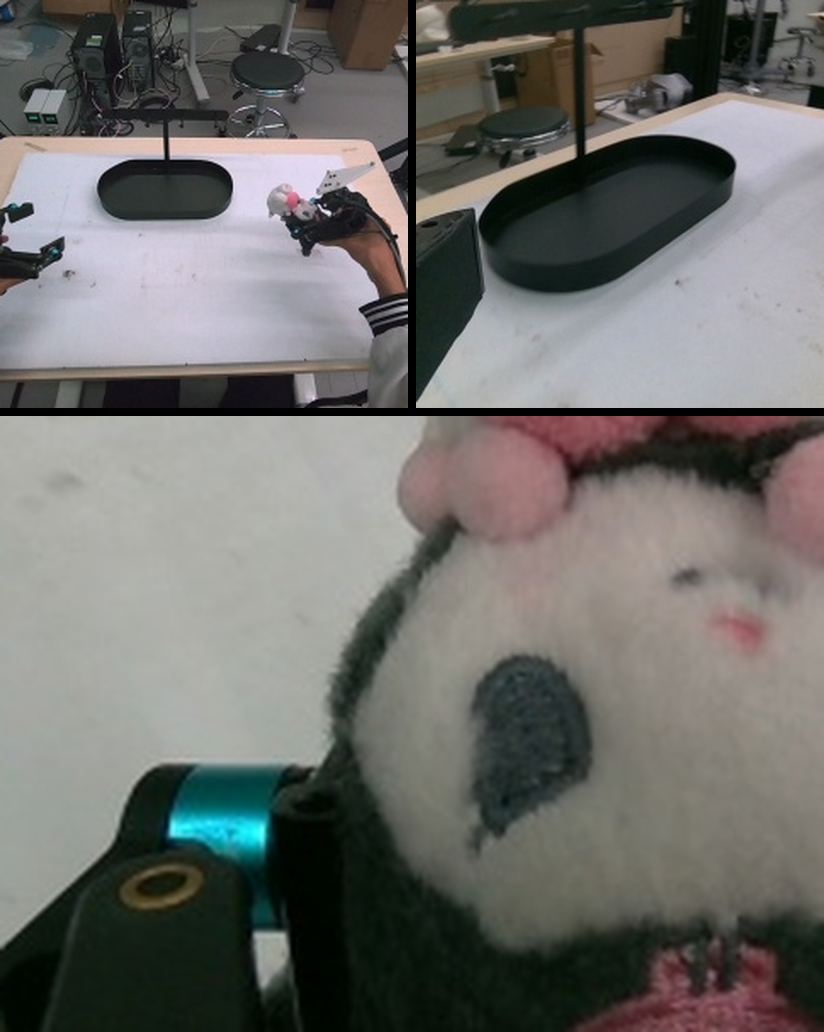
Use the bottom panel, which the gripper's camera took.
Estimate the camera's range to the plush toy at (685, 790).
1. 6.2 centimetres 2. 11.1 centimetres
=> 1
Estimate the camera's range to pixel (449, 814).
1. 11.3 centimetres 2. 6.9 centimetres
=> 2
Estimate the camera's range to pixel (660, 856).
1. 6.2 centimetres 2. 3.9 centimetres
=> 1
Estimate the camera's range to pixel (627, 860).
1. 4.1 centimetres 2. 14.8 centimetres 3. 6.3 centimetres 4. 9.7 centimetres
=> 3
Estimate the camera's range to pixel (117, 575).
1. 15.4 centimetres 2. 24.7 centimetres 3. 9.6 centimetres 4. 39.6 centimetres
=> 2
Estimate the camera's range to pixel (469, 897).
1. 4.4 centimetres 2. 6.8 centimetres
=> 2
